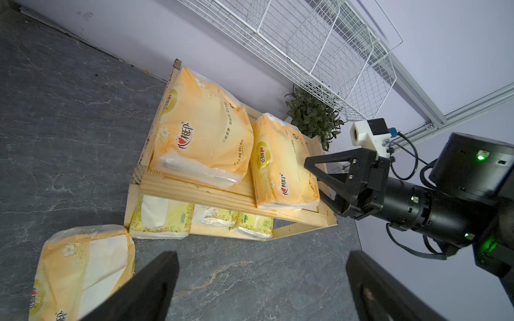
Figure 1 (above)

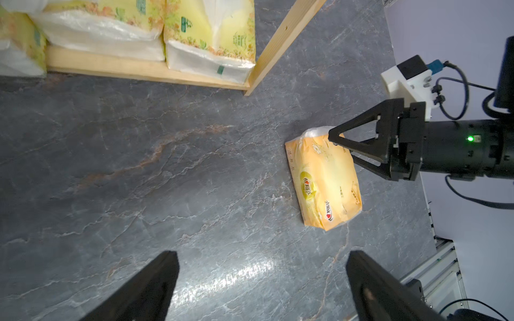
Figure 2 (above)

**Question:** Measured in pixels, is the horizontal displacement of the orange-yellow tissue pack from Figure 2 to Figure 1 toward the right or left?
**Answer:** left

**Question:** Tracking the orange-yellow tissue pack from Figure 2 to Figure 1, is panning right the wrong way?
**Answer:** yes

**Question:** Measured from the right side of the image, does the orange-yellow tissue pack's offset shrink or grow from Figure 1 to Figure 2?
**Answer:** shrink

